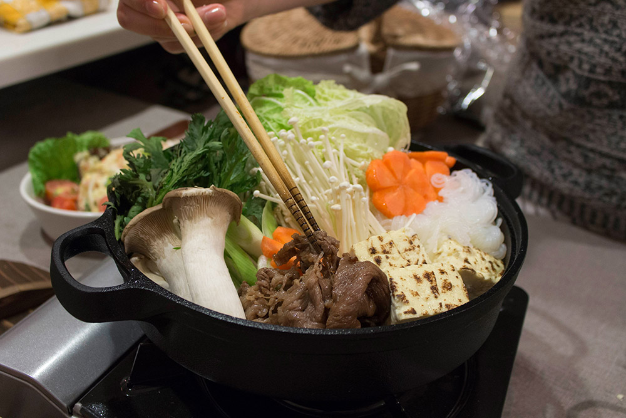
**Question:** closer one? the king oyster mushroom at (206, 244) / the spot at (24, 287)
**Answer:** king oyster mushroom at (206, 244)

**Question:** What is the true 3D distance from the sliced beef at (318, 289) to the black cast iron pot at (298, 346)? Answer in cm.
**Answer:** 4.5

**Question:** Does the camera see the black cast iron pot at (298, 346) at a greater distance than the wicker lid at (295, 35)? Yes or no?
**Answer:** No.

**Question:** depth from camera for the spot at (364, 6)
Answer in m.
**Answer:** 0.682

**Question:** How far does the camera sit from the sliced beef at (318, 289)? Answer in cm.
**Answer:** 35.7

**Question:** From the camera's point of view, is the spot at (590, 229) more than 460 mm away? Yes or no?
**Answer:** Yes.

